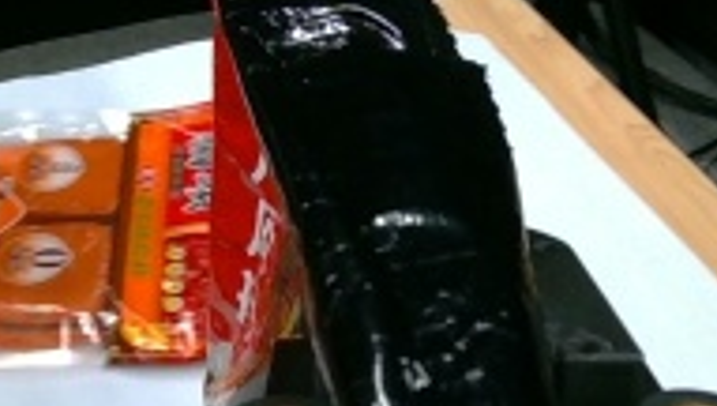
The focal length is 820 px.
Between the point at [504, 321] and the point at [144, 178], the one closer to the camera is the point at [504, 321].
In the real scene, the pouch located at [366, 201] and the point at [144, 178] are separated by 41.6 cm, point to point.
Of the point at [542, 77] and the pouch located at [366, 201], the one with the larger depth is the point at [542, 77].
The estimated depth of the point at [129, 234] from the camera is 44.3 cm.
From where the picture was taken, the point at [688, 148] is about 158.4 cm away.
Along the camera's viewing axis, the point at [392, 280] is 7.1 cm out.
